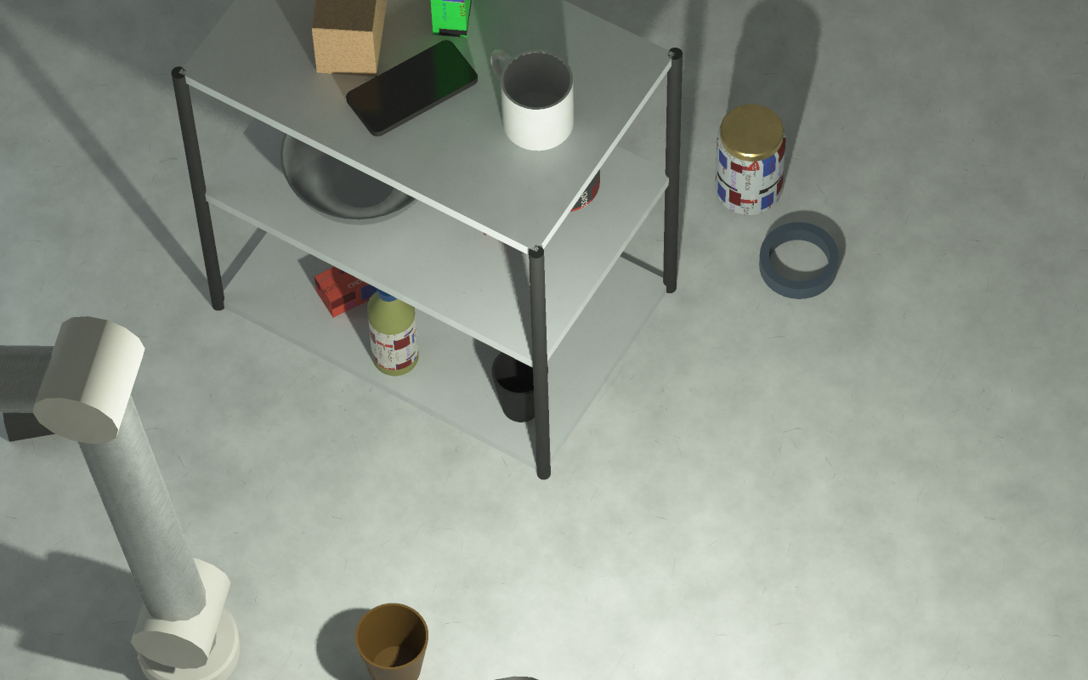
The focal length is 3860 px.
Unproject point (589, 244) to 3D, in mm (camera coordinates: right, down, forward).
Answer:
(54, -114, 4589)

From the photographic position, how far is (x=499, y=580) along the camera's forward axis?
15.295ft

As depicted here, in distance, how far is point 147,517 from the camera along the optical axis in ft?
14.01

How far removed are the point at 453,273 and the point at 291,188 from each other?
0.708ft

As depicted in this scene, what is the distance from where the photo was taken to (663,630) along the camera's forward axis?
4.62m

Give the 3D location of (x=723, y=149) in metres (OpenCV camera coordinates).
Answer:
(0.225, -0.239, 4.827)

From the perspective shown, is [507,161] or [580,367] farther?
[580,367]

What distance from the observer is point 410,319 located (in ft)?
15.42

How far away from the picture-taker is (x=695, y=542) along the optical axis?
184.41 inches

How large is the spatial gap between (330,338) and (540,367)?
0.42 m

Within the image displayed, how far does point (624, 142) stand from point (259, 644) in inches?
33.16

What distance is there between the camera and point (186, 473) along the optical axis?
15.563 ft

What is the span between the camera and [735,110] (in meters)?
4.84

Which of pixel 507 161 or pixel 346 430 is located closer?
pixel 507 161

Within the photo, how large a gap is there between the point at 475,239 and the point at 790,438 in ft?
1.58

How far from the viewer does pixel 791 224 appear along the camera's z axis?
4.88m
